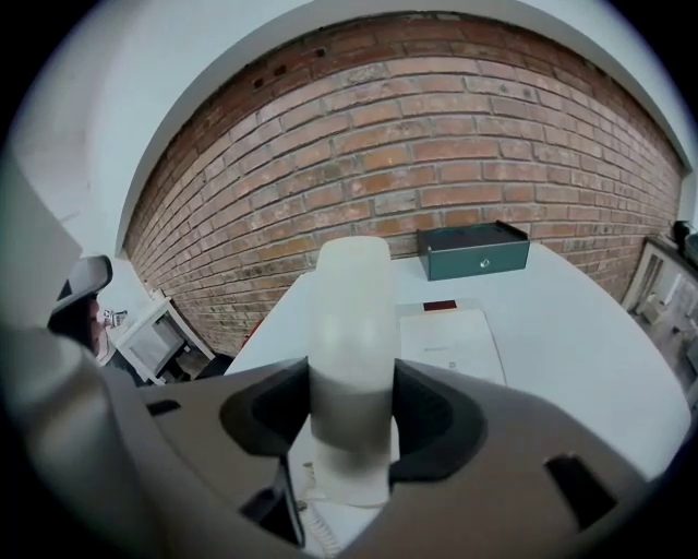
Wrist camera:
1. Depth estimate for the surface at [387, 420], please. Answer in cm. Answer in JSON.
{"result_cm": 7}
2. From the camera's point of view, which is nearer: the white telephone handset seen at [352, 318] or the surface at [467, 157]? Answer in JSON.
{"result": "white telephone handset seen at [352, 318]"}
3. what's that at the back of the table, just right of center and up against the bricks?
a dark green drawer box
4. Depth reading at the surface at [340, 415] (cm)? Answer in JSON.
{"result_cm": 7}
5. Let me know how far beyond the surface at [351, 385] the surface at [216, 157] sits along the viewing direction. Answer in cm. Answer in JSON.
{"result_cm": 32}
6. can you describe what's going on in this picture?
a gripper is holding a white phone handset upright over a white table, with a coiled cord visible near the bottom. behind it on the table are a flat white device with a dark red panel and a dark green box with a small knob. a brick wall curves across the background because of the fisheye lens.
